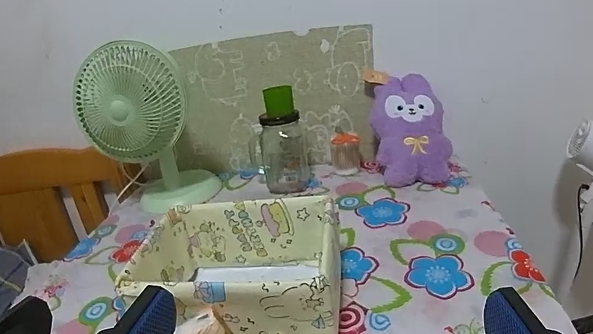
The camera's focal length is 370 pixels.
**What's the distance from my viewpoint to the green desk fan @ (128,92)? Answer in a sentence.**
I'd say 20.5 in.

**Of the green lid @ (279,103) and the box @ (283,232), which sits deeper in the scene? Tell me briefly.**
the green lid

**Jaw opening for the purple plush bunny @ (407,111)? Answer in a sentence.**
My estimate is 4.6 in.

